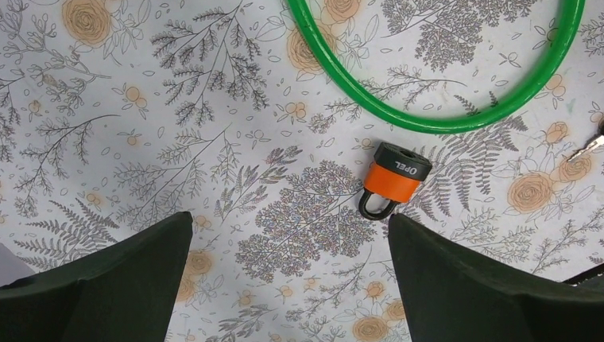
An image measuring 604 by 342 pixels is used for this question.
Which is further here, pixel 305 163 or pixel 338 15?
pixel 305 163

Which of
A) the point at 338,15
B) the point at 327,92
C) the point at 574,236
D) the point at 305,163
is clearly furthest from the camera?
the point at 574,236

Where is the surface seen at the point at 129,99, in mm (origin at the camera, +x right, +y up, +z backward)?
(-150, 62, -292)

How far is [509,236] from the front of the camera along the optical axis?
331mm

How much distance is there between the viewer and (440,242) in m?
0.107

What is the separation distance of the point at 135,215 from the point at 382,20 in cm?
28.7

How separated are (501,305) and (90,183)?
1.154 feet

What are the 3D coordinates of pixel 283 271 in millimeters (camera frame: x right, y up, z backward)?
(-20, -104, -353)

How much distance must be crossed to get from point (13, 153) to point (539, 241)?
0.510 m

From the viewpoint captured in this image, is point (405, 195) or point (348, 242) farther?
point (348, 242)

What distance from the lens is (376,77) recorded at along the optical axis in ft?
0.921

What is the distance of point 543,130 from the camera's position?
293mm

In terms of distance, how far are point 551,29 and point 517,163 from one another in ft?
0.359

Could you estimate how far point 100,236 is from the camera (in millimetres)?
344

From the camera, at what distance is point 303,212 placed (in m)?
0.328

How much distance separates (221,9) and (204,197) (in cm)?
16.5

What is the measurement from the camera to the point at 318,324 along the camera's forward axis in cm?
37.8

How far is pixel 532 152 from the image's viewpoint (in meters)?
0.300

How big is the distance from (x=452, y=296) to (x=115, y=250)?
9.5cm

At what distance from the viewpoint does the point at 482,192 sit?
315 millimetres

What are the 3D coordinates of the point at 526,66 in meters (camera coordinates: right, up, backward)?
(0.179, 0.083, -0.275)

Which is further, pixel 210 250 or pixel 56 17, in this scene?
pixel 210 250

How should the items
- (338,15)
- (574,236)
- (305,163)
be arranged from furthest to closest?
(574,236)
(305,163)
(338,15)
